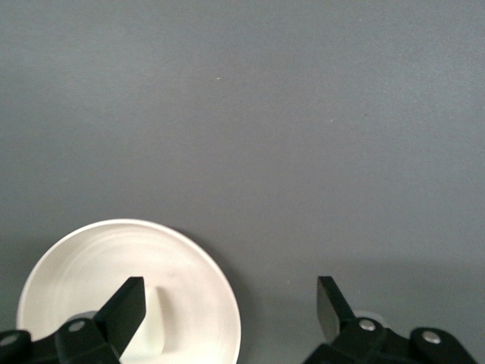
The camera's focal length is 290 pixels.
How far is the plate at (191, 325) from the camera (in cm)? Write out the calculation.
Physical span ≈ 18.9 cm
Edges: (22, 291), (232, 291)
Span in pixels = 232 - 22 = 210 px
Depth = focal length * physical span / span in pixels = 290 * 18.9 / 210 = 26.1 cm
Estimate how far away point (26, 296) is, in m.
0.262
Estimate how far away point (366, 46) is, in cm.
26.3
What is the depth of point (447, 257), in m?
0.274
